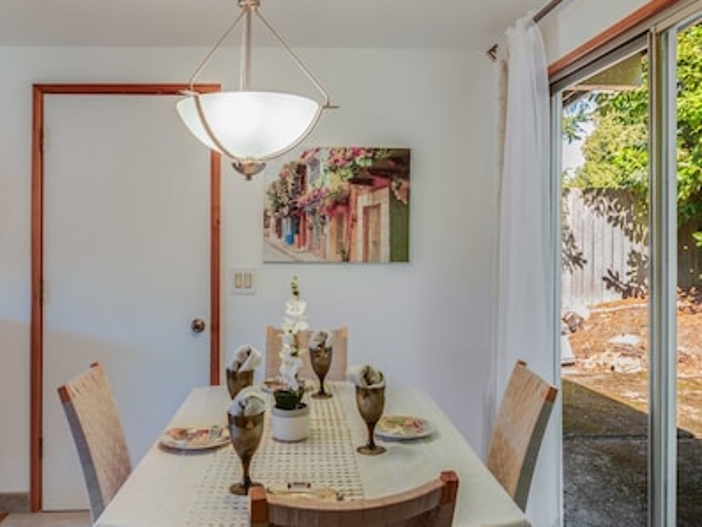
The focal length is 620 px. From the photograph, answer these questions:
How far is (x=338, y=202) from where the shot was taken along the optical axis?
3250mm

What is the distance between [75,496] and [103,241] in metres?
1.33

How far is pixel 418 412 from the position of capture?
2207 mm

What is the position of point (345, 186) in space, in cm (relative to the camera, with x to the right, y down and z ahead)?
(-3, -40, 325)

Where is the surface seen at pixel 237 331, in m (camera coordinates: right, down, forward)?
(-0.60, 0.36, 3.21)

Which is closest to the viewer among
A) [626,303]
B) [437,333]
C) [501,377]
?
[626,303]

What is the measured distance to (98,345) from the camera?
3.12 metres

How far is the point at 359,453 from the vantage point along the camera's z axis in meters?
1.75

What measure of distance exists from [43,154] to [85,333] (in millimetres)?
950

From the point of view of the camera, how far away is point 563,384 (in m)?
2.82

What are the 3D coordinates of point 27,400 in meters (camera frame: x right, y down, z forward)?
(-1.68, 0.71, 3.08)

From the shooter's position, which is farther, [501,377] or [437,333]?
[437,333]

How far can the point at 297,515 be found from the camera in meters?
0.99

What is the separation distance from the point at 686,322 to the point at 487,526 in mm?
1050

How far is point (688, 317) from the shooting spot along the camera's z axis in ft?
6.44

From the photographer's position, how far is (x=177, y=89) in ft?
10.3

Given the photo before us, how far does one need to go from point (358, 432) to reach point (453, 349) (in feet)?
4.91

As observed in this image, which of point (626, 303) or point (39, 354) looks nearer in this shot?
point (626, 303)

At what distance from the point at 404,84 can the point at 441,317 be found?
1.25m

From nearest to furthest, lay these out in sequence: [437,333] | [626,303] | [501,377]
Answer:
[626,303], [501,377], [437,333]

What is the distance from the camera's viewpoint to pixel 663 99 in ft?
6.76

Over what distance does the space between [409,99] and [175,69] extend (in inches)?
48.6
